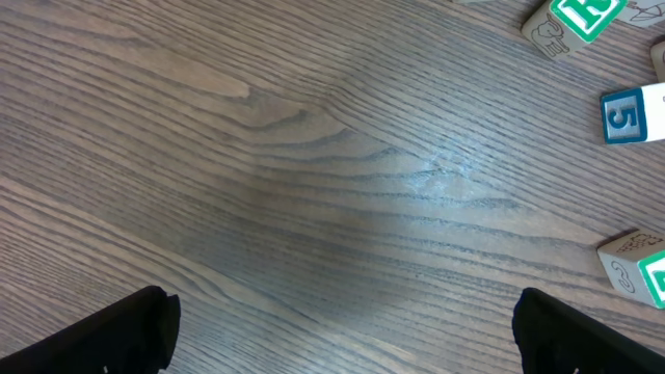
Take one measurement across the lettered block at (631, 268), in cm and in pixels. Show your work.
Physical span: about 3.8 cm
Endpoints: (631, 234), (631, 297)
Span in pixels = 297 - 234 = 63 px
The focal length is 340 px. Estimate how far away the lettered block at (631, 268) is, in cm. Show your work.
Distance = focal length * physical span / span in pixels = 340 * 3.8 / 63 = 20.5 cm
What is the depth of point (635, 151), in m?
0.21
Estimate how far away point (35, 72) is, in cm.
22.5
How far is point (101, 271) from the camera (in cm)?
23.0
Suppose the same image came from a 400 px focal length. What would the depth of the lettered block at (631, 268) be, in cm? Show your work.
Distance = focal length * physical span / span in pixels = 400 * 3.8 / 63 = 24.1 cm
